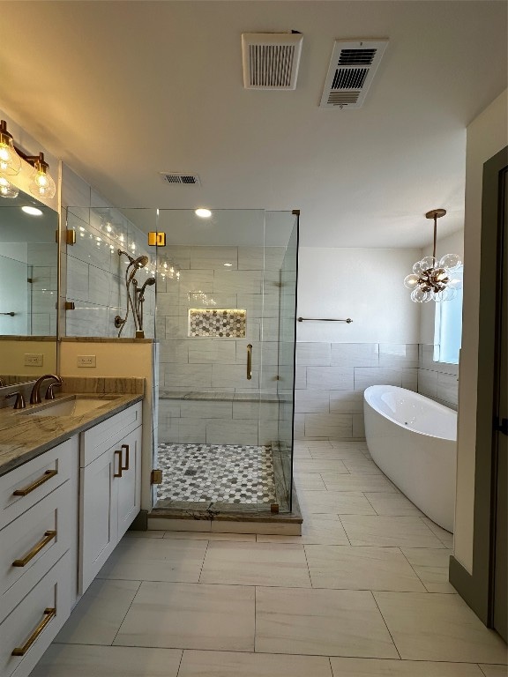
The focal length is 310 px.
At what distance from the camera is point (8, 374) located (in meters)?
1.80

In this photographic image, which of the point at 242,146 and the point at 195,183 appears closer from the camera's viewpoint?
the point at 242,146

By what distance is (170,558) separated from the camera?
6.24ft

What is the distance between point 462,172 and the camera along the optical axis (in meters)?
2.23

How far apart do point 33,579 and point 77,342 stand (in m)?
1.51

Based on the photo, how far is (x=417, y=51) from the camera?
1.30 meters

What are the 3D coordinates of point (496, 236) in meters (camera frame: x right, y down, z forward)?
(1.18, -0.49, 1.53)

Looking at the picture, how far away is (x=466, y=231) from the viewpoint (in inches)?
69.4

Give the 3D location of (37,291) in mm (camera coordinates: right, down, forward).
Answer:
(-1368, -298, 1987)

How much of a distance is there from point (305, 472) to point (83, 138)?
10.7ft

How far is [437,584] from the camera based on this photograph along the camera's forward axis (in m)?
1.76

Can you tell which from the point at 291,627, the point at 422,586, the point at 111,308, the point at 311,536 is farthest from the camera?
the point at 111,308

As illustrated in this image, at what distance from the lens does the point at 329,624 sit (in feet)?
4.88

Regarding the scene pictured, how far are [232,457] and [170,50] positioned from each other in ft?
10.0

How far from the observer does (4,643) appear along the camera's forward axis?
0.96m

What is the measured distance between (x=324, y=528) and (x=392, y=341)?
2746 mm

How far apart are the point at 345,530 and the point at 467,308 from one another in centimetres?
170

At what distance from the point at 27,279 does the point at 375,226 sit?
3167 mm

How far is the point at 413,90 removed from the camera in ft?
4.92

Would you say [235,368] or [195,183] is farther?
[235,368]

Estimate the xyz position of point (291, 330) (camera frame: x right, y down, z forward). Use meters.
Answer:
(0.34, -0.08, 2.87)

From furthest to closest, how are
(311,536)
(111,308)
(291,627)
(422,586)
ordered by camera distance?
(111,308) → (311,536) → (422,586) → (291,627)

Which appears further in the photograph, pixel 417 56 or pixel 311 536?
pixel 311 536
